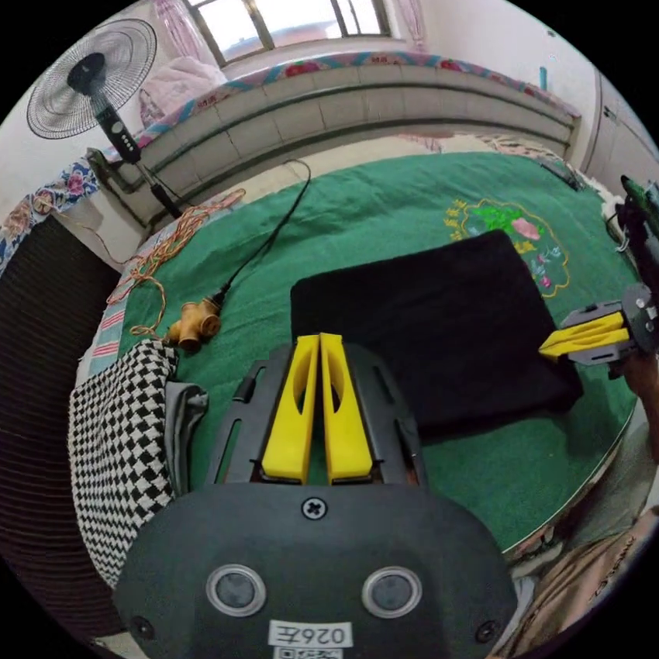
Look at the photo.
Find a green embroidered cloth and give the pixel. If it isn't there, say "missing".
x=381, y=219

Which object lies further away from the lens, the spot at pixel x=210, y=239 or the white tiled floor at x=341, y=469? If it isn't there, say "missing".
missing

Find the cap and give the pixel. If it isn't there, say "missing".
missing

